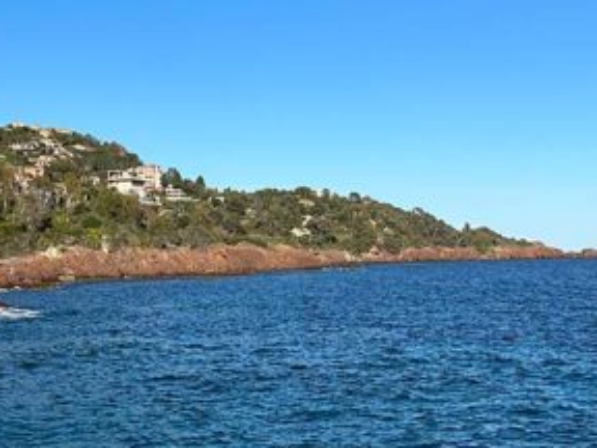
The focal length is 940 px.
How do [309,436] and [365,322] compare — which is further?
[365,322]

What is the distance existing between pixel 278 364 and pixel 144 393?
11.9 m

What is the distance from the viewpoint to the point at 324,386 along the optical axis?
43655 millimetres

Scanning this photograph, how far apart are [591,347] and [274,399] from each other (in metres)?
25.8

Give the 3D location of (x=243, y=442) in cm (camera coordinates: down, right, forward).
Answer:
(734, -190, 3155)

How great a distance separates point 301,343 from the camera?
61651mm

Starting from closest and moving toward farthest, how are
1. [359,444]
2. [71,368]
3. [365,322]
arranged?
[359,444]
[71,368]
[365,322]

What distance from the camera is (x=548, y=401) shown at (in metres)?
39.8

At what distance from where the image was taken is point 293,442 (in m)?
31.7

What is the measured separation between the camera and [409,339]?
63.5m

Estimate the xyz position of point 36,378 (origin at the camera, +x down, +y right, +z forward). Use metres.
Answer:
(7.61, -12.88, 44.87)

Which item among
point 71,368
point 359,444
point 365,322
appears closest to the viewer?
point 359,444

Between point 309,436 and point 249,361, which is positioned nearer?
point 309,436

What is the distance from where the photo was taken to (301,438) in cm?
3241

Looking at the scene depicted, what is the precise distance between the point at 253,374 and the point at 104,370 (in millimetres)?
7856

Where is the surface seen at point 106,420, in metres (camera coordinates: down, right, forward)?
(7.45, -7.29, 35.00)

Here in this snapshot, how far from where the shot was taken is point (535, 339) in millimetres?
63096

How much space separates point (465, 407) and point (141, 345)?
27.0m

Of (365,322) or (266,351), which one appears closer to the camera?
(266,351)

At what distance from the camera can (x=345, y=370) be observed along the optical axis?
161ft

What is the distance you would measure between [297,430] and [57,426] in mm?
8738

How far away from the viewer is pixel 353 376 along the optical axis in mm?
46918

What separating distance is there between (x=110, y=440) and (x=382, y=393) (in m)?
14.3
